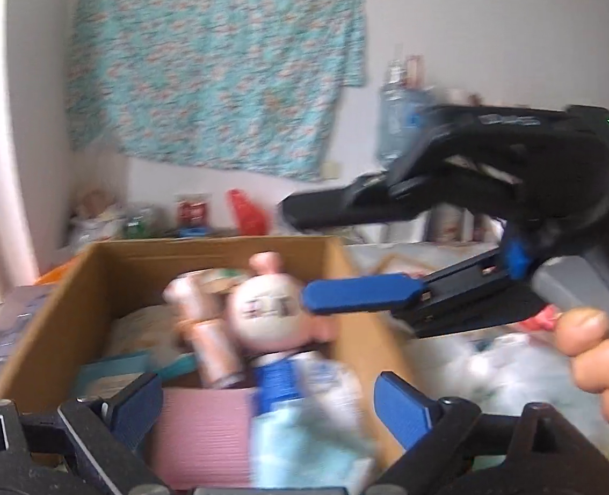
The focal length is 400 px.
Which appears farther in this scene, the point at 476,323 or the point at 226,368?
the point at 226,368

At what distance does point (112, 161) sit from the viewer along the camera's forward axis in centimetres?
173.6

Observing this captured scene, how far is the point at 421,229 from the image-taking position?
6.294 feet

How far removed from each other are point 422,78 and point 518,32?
706 mm

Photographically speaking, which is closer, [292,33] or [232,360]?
[232,360]

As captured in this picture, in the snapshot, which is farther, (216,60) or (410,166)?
(216,60)

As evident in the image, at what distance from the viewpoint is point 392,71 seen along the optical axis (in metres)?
1.705

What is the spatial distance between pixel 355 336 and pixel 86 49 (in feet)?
5.966

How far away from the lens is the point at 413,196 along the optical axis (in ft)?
0.501

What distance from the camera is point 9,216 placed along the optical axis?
119.4cm

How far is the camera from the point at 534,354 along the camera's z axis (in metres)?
0.301

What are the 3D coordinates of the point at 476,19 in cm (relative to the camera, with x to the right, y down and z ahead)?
(92.0, -120.7, 173.6)

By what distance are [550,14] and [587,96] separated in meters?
0.575

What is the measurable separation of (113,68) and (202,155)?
60.8cm

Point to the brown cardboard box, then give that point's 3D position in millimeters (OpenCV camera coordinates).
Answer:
[48, 334], at (-210, 69, 278)

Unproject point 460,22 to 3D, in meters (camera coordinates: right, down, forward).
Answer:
(0.820, -1.167, 1.739)

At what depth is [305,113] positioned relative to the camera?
6.037 feet

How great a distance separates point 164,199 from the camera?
1890mm

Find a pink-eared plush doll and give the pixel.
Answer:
(268, 315)
